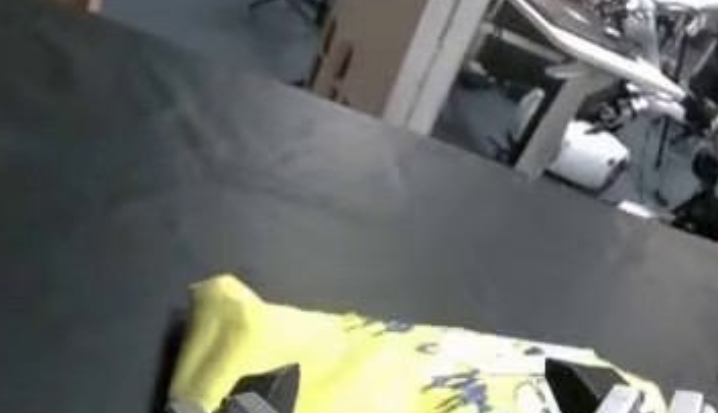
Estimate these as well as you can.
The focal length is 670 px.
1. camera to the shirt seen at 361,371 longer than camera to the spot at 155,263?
No.
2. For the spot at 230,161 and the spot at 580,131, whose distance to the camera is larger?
The spot at 580,131.
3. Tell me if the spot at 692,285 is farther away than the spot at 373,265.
Yes.
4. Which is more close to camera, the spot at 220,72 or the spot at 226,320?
The spot at 226,320.
